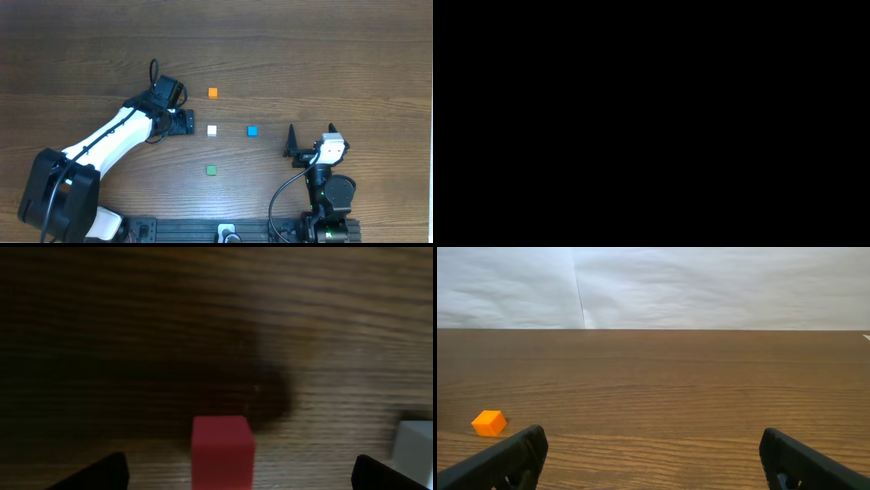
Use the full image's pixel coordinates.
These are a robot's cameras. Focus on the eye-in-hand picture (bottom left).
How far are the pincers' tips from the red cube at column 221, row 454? 10 millimetres.
